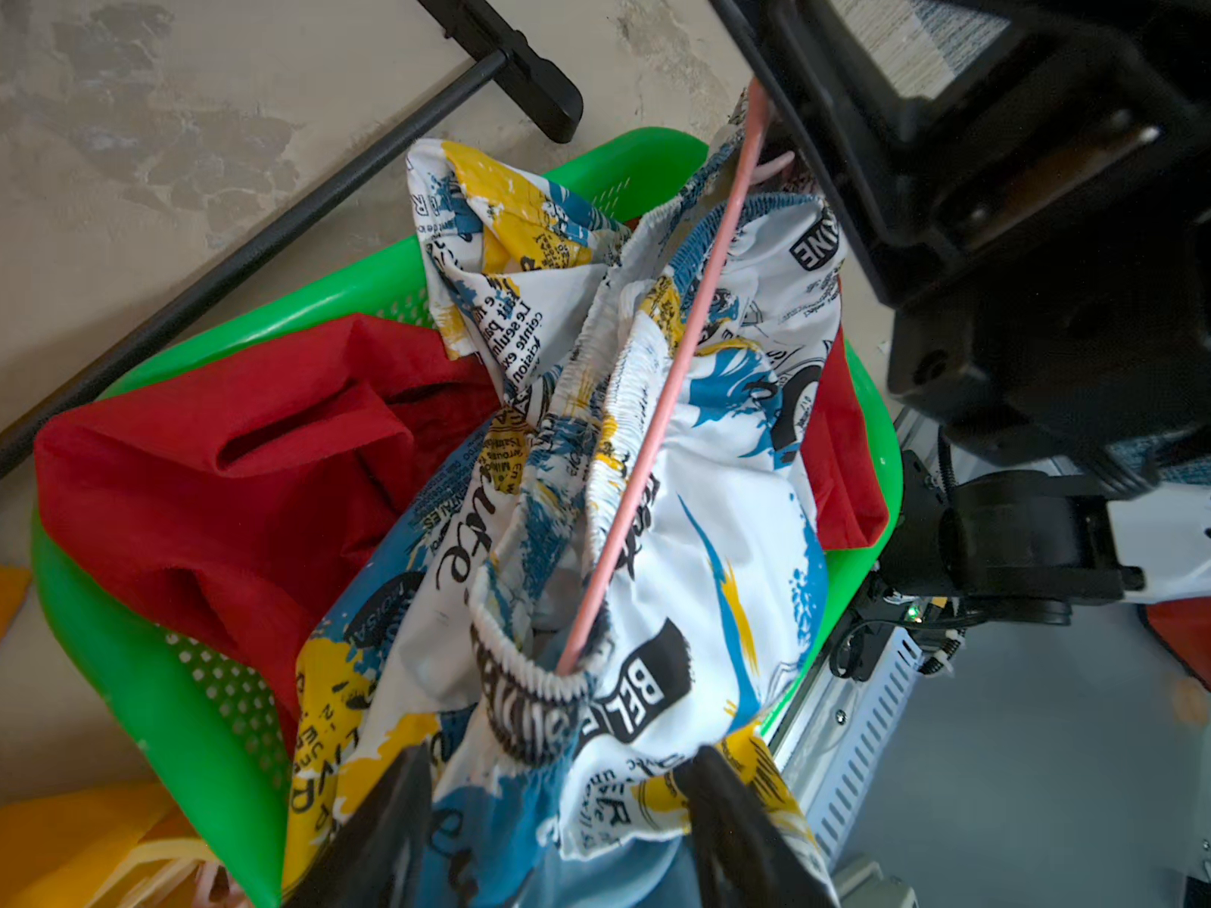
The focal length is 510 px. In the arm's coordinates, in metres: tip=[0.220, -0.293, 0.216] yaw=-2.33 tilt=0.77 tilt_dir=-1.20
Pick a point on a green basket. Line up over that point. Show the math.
Green basket: pixel (178, 651)
Going straight down, the gripper lands at: (427, 619)
Offset right in the picture ~ -0.090 m
Offset up in the picture ~ 0.002 m
Picture right, in the arm's axes = (cos(yaw), sin(yaw)) = (cos(-2.33), sin(-2.33)) = (-0.688, -0.725)
Picture up, in the arm's axes = (-sin(yaw), cos(yaw)) = (0.725, -0.688)
Move = offset right * picture right + offset up * picture up = -0.090 * (-0.688, -0.725) + 0.002 * (0.725, -0.688) = (0.063, 0.064) m
Target = tip + move = (0.220, -0.293) + (0.063, 0.064) = (0.283, -0.229) m
Distance to move = sqrt(0.063**2 + 0.064**2) = 0.090 m
Lined up to begin with (within 0.02 m)? 0.090 >= 0.02, so no
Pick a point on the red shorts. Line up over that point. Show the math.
Red shorts: pixel (233, 471)
Going straight down, the gripper lands at: (427, 619)
Offset right in the picture ~ -0.076 m
Offset up in the picture ~ 0.055 m
Picture right, in the arm's axes = (cos(yaw), sin(yaw)) = (cos(-2.33), sin(-2.33)) = (-0.688, -0.725)
Picture up, in the arm's axes = (-sin(yaw), cos(yaw)) = (0.725, -0.688)
Move = offset right * picture right + offset up * picture up = -0.076 * (-0.688, -0.725) + 0.055 * (0.725, -0.688) = (0.092, 0.017) m
Target = tip + move = (0.220, -0.293) + (0.092, 0.017) = (0.312, -0.276) m
Distance to move = sqrt(0.092**2 + 0.017**2) = 0.094 m
Lined up to begin with (within 0.02 m)? 0.094 >= 0.02, so no
